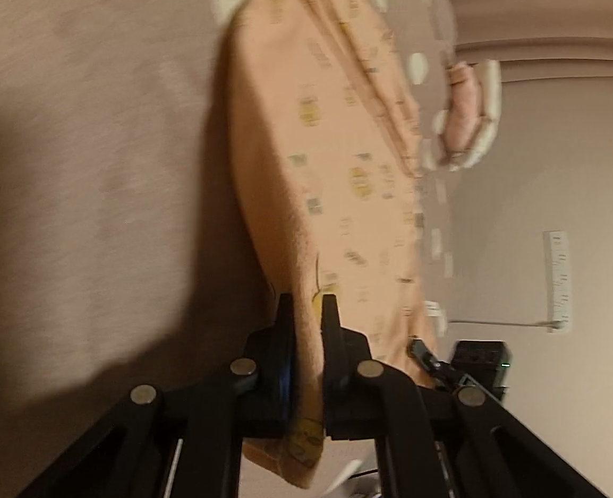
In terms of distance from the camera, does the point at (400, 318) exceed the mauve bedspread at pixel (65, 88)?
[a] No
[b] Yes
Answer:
[b] Yes
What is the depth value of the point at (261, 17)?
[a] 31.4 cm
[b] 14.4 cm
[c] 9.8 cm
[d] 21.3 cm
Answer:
[b] 14.4 cm
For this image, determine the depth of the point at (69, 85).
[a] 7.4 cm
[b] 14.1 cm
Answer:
[a] 7.4 cm
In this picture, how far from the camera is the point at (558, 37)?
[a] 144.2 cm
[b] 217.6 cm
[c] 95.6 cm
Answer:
[c] 95.6 cm
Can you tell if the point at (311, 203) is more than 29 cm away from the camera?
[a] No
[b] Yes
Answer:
[a] No
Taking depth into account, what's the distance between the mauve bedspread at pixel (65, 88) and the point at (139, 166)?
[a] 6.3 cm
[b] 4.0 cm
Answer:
[b] 4.0 cm
